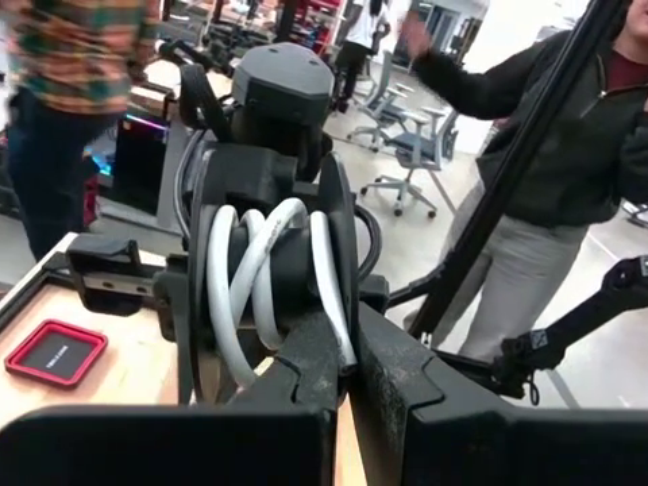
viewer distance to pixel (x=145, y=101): 221 cm
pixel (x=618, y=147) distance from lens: 102 cm
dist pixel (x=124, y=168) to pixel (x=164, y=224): 41 cm
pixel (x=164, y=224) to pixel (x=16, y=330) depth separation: 195 cm
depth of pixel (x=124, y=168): 260 cm
